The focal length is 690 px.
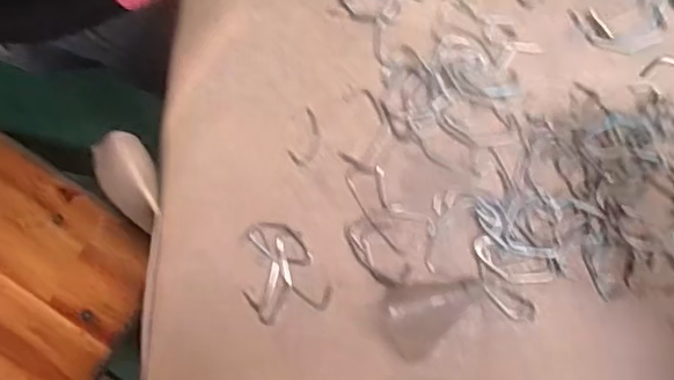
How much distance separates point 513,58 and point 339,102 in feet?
0.294

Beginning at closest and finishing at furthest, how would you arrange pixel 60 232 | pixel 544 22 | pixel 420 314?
pixel 420 314
pixel 544 22
pixel 60 232

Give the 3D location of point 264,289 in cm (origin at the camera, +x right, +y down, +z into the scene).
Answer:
(-3.6, 4.9, 34.2)

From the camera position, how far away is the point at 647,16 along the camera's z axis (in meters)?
0.344

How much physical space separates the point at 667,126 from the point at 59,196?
423mm

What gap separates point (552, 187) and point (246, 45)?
6.67 inches

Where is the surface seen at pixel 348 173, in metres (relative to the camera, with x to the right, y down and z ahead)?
(0.005, -0.008, 0.346)

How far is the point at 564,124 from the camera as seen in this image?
1.112ft

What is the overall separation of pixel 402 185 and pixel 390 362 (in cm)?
8.5

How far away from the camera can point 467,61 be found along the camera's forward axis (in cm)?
34.7

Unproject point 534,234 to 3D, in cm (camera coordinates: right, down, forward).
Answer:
(9.5, 2.1, 33.4)

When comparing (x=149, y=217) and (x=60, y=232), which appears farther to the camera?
(x=60, y=232)

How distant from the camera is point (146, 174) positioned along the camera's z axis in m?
0.364

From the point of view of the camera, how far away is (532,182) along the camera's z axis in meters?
0.337

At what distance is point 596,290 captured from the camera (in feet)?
1.079

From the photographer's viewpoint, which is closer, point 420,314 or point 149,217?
point 420,314

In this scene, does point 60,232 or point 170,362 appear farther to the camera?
point 60,232

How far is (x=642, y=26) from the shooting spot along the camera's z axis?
0.344 m

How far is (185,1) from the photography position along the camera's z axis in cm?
36.6

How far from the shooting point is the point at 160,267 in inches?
13.70

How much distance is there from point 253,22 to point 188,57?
0.125 ft

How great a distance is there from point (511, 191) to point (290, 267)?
0.114 meters

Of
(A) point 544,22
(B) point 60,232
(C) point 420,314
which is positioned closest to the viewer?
(C) point 420,314
